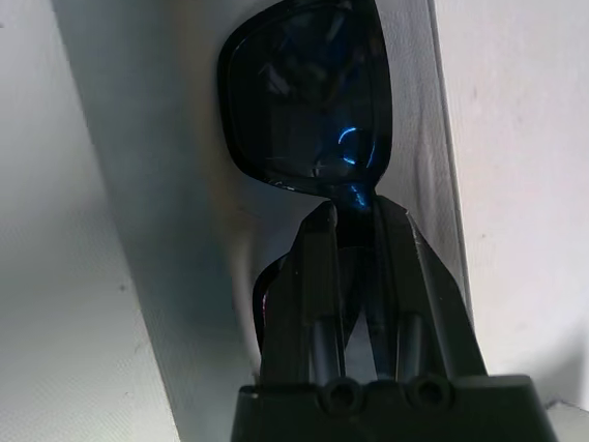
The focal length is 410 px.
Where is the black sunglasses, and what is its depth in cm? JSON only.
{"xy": [305, 79], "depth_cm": 12.2}
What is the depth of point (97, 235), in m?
0.11
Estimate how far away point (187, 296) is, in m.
0.13
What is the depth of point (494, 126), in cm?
19.5
